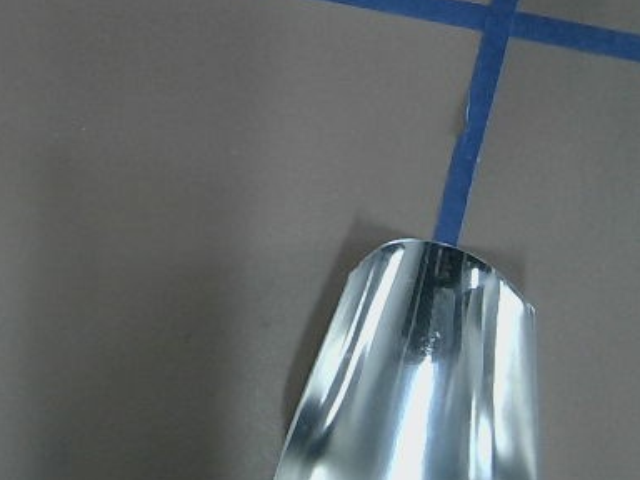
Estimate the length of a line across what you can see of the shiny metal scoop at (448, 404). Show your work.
Physical size ≈ 9.0 cm
Edge pixels: (300, 404), (535, 404)
Size in pixels = 535 − 300 = 235 px
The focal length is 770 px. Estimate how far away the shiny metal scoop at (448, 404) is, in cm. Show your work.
Distance = focal length × physical size ÷ size in pixels = 770 × 9.0 ÷ 235 = 29.5 cm
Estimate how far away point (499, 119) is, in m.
0.30
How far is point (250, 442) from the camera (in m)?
0.33
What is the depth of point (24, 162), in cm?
32.3
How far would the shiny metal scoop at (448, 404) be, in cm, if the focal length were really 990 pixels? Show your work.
Distance = focal length × physical size ÷ size in pixels = 990 × 9.0 ÷ 235 = 37.9 cm
